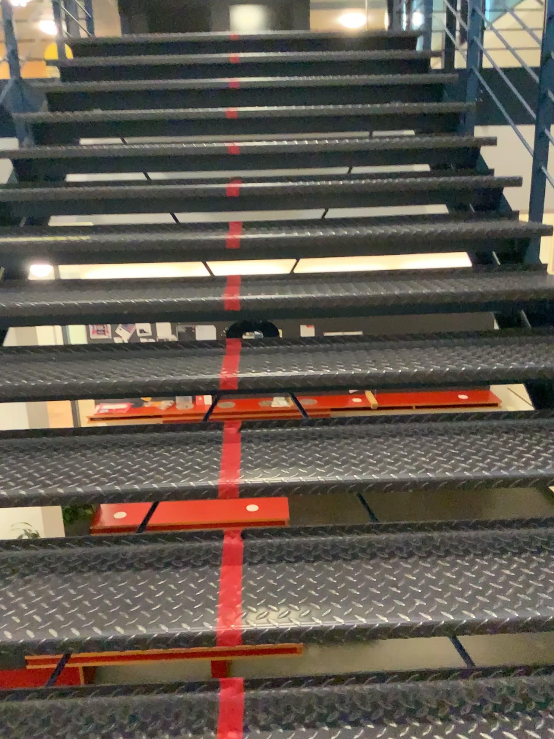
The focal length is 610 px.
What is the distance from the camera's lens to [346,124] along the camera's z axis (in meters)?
2.85

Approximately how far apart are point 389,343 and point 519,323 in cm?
49

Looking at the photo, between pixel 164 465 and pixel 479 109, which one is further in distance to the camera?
pixel 479 109

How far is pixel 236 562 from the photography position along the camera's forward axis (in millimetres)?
1387

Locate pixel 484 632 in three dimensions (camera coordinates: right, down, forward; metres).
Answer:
(0.43, 0.55, 1.25)

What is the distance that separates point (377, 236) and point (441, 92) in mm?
1217

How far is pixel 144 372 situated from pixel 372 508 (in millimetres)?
740

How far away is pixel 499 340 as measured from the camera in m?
1.88

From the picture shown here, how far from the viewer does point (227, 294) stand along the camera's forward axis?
211cm

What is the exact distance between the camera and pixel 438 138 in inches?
111

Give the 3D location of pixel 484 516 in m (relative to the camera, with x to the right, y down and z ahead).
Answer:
(0.51, 0.38, 1.50)

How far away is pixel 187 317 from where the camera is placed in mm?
2025

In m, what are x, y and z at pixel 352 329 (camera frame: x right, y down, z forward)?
(0.25, -0.11, 2.03)

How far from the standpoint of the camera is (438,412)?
68.7 inches

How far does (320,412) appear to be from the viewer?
1750 mm

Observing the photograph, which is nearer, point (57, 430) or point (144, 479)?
point (144, 479)

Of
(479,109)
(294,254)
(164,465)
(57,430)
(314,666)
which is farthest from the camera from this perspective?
(479,109)

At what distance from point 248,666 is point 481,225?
5.80ft

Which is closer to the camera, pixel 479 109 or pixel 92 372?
pixel 92 372

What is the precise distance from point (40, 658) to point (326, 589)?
1.97ft

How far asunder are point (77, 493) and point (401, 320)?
1.17 m

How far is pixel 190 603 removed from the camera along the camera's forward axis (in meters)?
1.27

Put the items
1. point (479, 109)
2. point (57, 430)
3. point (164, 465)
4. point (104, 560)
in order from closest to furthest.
point (104, 560)
point (164, 465)
point (57, 430)
point (479, 109)
